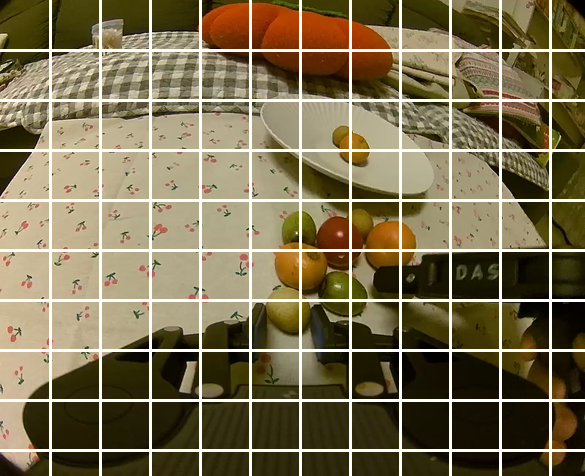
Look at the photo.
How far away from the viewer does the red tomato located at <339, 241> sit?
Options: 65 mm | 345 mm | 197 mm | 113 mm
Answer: 197 mm
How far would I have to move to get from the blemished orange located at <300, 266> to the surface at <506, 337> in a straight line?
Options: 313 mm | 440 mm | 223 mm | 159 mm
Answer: 223 mm
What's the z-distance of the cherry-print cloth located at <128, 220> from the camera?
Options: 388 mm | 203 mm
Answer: 203 mm
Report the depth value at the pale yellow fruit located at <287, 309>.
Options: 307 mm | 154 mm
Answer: 154 mm
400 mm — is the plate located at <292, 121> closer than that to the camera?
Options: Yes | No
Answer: Yes
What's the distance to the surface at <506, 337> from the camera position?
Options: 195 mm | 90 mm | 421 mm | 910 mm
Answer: 195 mm
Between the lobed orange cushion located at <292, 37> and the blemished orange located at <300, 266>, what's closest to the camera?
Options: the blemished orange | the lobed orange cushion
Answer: the blemished orange
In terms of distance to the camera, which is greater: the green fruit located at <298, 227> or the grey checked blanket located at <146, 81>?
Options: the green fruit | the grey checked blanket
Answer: the grey checked blanket
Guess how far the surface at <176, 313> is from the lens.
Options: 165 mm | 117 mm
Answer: 165 mm
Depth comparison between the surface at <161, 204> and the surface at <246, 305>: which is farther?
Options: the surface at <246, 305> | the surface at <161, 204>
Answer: the surface at <161, 204>
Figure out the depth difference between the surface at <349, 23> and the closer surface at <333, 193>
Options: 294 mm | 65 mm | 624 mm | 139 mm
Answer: 65 mm
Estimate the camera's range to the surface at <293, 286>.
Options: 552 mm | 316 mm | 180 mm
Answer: 180 mm
